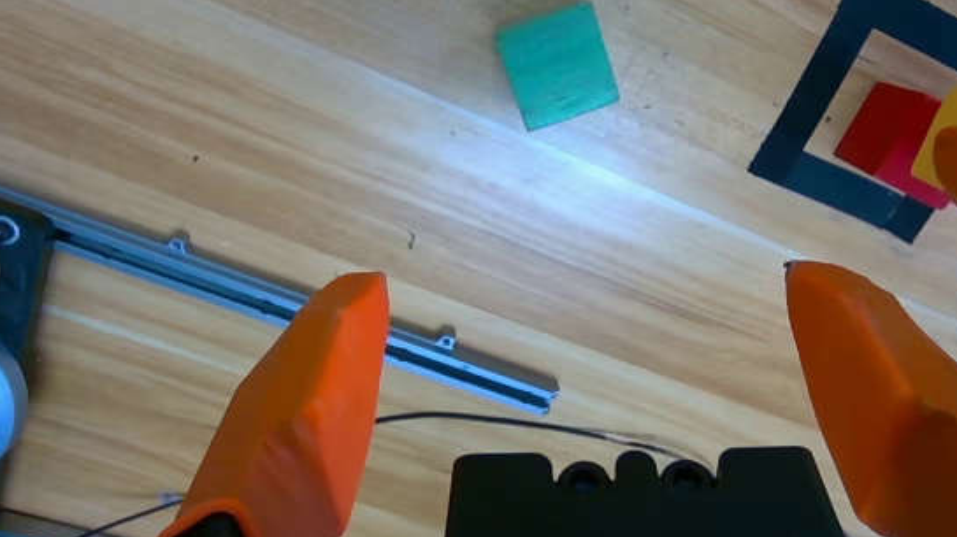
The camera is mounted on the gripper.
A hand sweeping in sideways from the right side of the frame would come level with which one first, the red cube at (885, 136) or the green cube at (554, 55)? The red cube
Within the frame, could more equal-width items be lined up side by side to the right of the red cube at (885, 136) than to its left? No
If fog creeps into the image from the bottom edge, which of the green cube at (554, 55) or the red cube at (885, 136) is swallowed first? The red cube
